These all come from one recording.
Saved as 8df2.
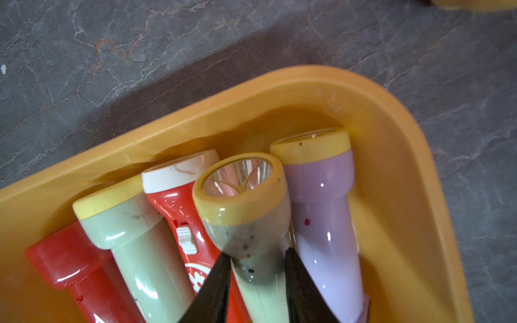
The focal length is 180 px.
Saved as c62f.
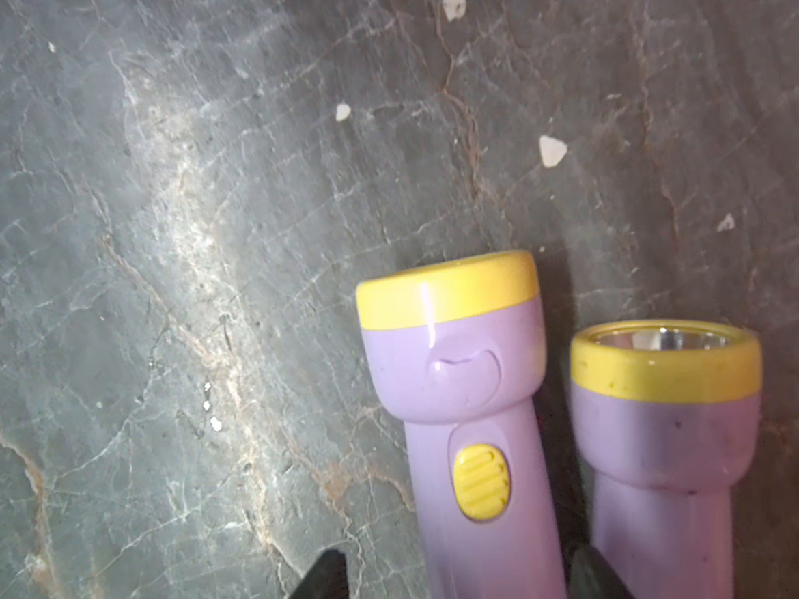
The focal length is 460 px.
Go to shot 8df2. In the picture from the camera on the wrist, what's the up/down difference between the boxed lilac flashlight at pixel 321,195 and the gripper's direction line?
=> In tool coordinates, the vertical delta from the gripper's pointing axis to the boxed lilac flashlight at pixel 321,195 is 29mm up.
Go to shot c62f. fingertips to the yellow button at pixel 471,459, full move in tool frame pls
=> Along the gripper's own axes, the yellow button at pixel 471,459 is offset from the fingertips by 4mm to the right, 15mm up and 18mm forward.
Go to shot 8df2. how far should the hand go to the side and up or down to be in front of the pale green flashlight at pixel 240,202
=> For a straight-on approach to the pale green flashlight at pixel 240,202, shift the end effector 7mm to the left and 41mm up.
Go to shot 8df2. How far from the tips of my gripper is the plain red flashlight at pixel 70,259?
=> The distance from the fingertips to the plain red flashlight at pixel 70,259 is 119mm.
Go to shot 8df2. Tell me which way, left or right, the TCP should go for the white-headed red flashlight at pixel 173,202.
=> To center on the white-headed red flashlight at pixel 173,202, the arm must translate left.
